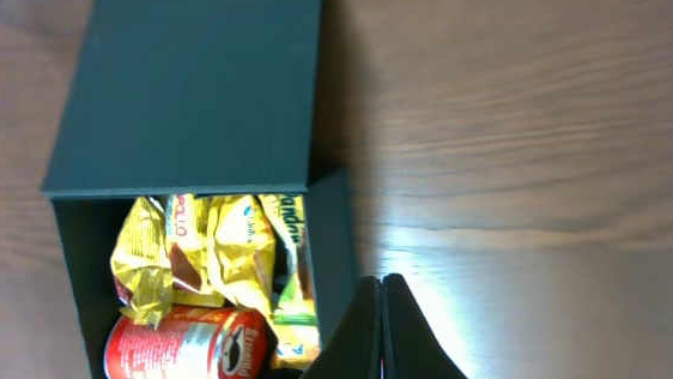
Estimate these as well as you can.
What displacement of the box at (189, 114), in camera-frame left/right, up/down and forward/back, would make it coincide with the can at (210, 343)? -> 0.002 m to the right; 0.166 m down; 0.026 m forward
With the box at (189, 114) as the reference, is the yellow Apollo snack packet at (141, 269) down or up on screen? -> down
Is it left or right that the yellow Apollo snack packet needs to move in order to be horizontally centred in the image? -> right
